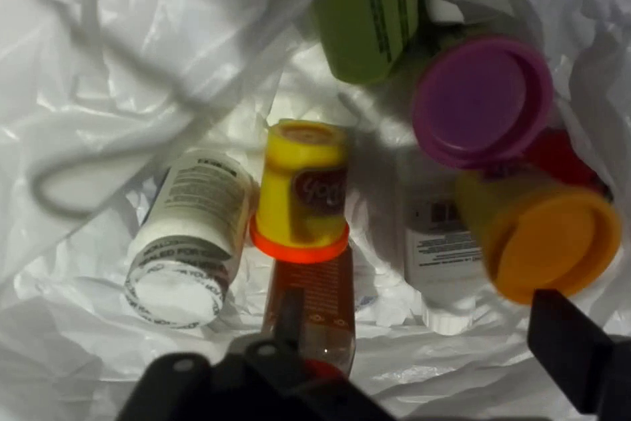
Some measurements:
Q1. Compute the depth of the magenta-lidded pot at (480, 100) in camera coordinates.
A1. ~18.5 centimetres

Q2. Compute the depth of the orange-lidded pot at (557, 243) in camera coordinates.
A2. ~17.4 centimetres

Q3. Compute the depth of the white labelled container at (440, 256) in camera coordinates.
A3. ~25.1 centimetres

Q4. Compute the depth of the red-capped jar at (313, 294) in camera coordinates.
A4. ~23.9 centimetres

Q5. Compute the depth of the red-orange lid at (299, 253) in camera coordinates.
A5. ~22.3 centimetres

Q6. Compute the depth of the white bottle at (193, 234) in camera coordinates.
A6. ~20.2 centimetres

